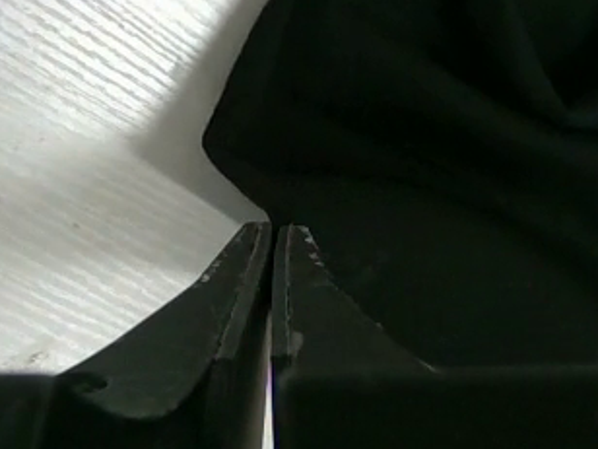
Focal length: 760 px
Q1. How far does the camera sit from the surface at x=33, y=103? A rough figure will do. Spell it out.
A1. seventeen centimetres

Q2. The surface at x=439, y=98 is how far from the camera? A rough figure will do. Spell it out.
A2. twenty-four centimetres

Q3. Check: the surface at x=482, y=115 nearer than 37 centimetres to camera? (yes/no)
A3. yes

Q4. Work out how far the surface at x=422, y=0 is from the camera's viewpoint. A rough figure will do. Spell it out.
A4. twenty-three centimetres

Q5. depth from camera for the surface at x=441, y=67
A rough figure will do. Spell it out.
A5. twenty-four centimetres

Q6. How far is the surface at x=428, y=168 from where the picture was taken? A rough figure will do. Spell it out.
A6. twenty-five centimetres

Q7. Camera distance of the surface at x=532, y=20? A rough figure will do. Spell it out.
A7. twenty-six centimetres

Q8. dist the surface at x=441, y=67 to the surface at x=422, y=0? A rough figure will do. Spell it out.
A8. two centimetres

